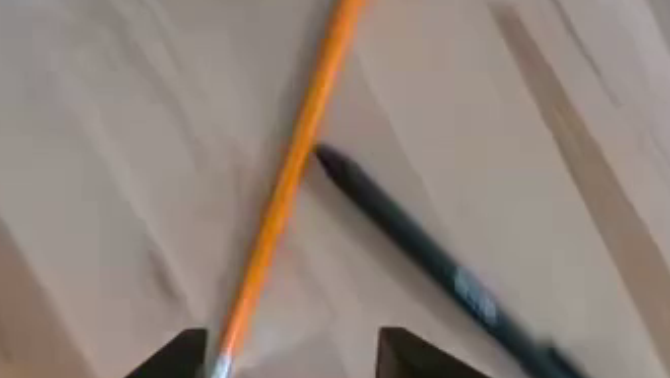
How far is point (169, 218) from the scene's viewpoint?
21.7 cm

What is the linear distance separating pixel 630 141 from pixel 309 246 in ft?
0.350

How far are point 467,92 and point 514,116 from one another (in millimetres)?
17

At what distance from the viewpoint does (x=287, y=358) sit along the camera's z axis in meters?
0.223

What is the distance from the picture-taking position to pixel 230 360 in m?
0.220

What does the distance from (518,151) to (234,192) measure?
9.2 cm

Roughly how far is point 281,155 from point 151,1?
0.065m

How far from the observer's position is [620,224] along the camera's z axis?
0.747 ft

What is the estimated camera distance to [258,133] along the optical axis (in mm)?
218

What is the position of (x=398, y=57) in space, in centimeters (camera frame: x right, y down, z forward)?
(1.9, -4.1, 21.9)

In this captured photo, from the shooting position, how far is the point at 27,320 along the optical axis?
21.6 cm

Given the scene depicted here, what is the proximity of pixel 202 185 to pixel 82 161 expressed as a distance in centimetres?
4.2

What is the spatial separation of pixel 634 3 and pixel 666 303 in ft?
0.316

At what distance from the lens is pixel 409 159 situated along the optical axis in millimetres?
221

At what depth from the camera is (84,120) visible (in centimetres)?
21.3

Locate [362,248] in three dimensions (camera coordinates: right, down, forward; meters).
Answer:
(0.008, 0.020, 0.222)

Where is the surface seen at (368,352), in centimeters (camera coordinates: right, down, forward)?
(1.1, 5.6, 22.5)

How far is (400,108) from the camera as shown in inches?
8.67
